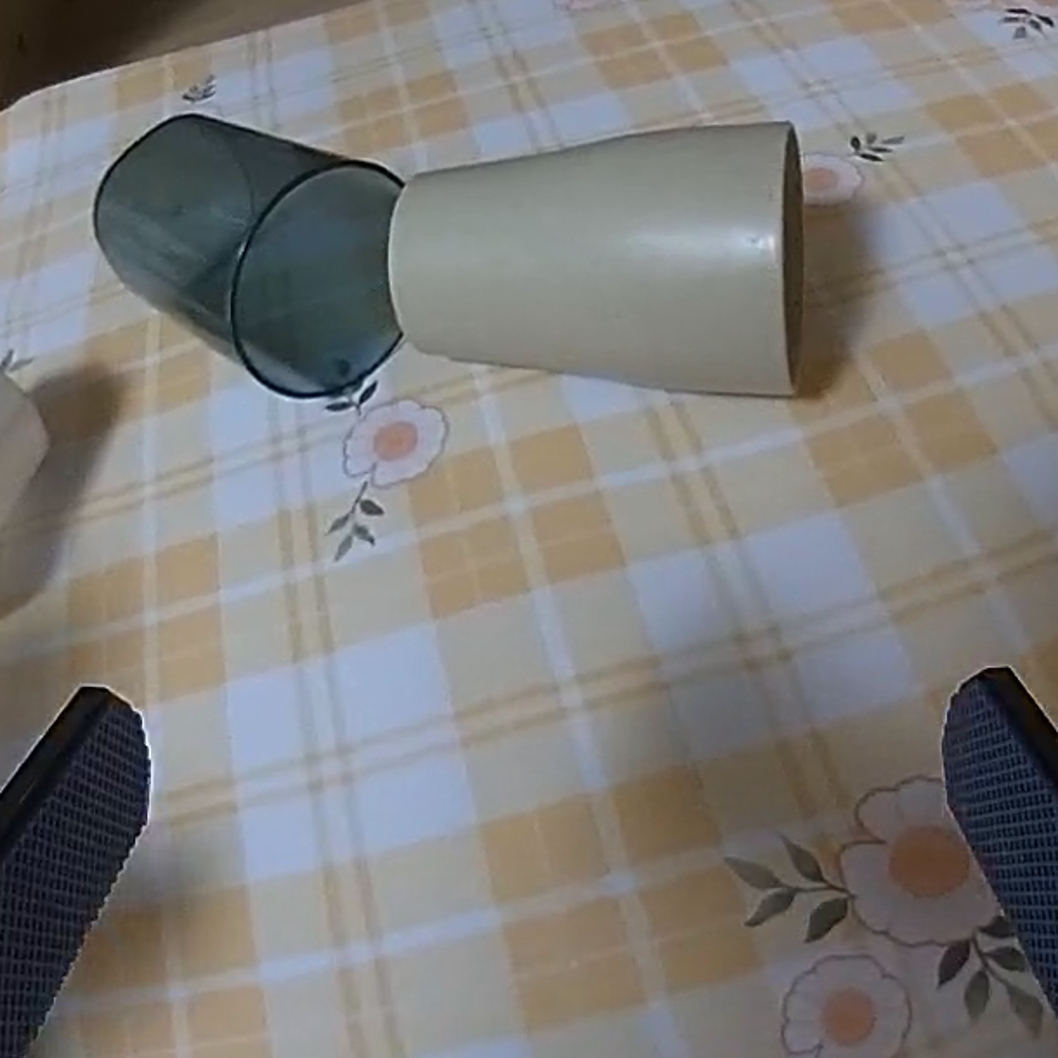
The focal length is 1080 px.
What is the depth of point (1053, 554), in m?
0.240
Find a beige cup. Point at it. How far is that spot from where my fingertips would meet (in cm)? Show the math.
Where the fingertips would meet: pixel (544, 713), depth ≈ 12.9 cm
Beige cup: pixel (644, 255), depth ≈ 25.2 cm
Forward = object depth − fingertip depth = 25.2 − 12.9 = 12.3 cm
Right of the fingertips ≈ 2.5 cm
Down from the fingertips ≈ -7.5 cm
Distance = √(forward² + right² + down²) = √(12.3² + 2.5² + (-7.5)²) = 14.6 cm
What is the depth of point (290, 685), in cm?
25.2
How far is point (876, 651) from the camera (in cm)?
23.4
